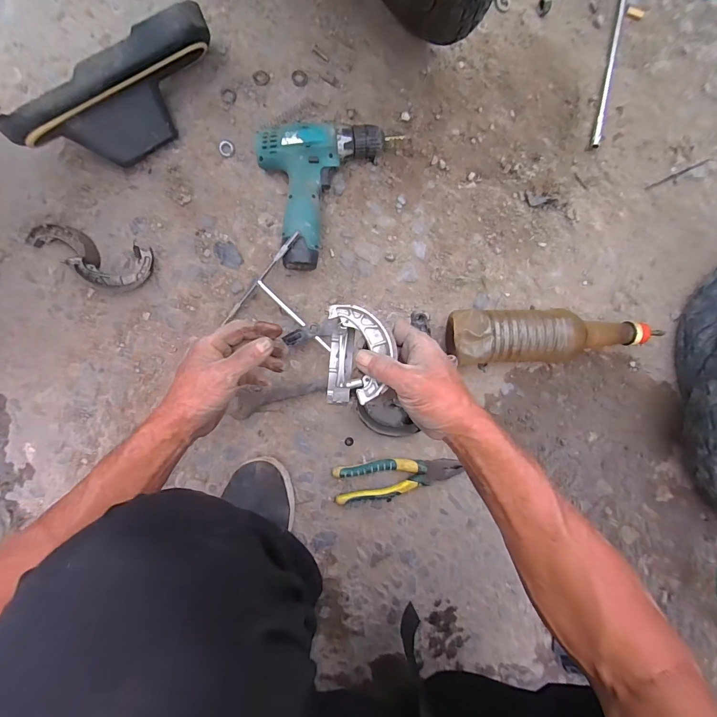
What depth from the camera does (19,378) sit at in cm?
52.7

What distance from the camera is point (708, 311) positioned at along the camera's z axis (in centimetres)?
52.4

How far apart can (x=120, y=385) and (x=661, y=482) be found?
2.720 feet

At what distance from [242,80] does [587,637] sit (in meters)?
0.780

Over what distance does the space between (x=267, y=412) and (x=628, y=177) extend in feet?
2.218

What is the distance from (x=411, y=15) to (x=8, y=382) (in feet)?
2.572

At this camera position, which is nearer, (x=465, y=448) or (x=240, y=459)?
(x=465, y=448)

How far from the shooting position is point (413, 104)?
56.5cm

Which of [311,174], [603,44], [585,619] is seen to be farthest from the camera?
[603,44]

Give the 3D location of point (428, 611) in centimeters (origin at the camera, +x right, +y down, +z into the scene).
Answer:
(10.4, 37.4, 54.0)

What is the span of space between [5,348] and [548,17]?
3.208 ft

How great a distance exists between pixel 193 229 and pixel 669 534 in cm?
85.9

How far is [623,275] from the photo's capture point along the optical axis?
1.865 feet

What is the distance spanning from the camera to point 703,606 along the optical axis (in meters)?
0.570

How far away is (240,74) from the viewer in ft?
1.820

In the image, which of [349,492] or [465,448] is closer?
[465,448]

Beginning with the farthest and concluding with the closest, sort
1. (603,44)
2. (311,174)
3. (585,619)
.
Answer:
(603,44) → (311,174) → (585,619)

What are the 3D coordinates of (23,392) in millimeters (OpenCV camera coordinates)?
(-480, 49, 525)

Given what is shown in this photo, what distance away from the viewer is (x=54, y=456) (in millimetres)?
524

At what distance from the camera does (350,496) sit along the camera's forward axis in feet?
1.707

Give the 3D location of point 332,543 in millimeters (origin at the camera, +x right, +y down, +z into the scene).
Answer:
(-37, 271, 534)

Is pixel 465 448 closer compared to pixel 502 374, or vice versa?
pixel 465 448

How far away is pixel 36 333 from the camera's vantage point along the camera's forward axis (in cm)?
52.8
